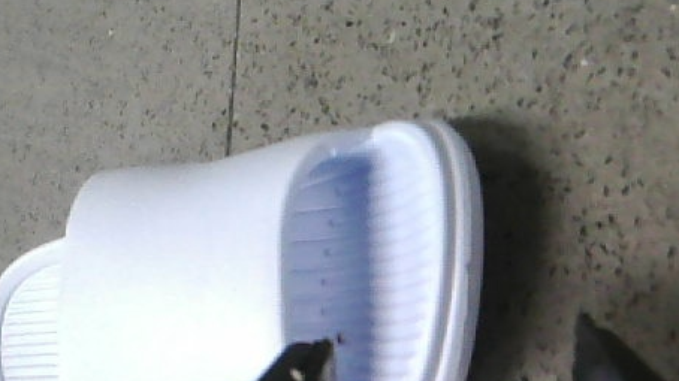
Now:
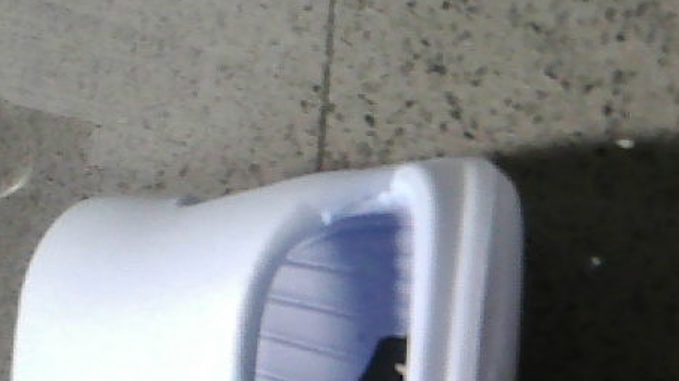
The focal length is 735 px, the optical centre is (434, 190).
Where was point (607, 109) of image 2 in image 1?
[419, 88]
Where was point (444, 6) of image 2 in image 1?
[315, 41]
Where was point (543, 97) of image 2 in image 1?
[381, 88]
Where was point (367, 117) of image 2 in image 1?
[262, 125]
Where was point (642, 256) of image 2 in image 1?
hidden
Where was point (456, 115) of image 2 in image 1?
[325, 111]
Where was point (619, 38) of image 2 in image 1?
[424, 44]
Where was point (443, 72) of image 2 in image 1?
[316, 84]
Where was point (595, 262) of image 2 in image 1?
hidden
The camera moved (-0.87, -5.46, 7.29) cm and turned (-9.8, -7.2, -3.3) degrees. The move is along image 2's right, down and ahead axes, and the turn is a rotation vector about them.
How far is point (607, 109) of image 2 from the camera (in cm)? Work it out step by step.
Match in image 1: (419, 88)
Lens distortion: small
Corrected for the turn = (419, 88) rotated by (9.8, 7.2, 3.3) degrees = (523, -44)
Shift in y = -44 - 109 = -153 px
Pixels from centre = -44 - 190 = -234 px
Depth = (focal length · move down - pixels from centre · move ahead) / shift = (735 · (-5.46) - (-234) · 7.29) / (-153) = (-4013.1 - (-1705.86)) / (-153) = -2307.24 / (-153) = 15.1 cm
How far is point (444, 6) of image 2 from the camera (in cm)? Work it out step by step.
Match in image 1: (315, 41)
Lens distortion: small
Corrected for the turn = (315, 41) rotated by (9.8, 7.2, 3.3) degrees = (418, -98)
Shift in y = -98 - 6 = -104 px
Pixels from centre = -98 - 190 = -288 px
Depth = (focal length · move down - pixels from centre · move ahead) / shift = (735 · (-5.46) - (-288) · 7.29) / (-104) = (-4013.1 - (-2099.52)) / (-104) = -1913.58 / (-104) = 18.4 cm
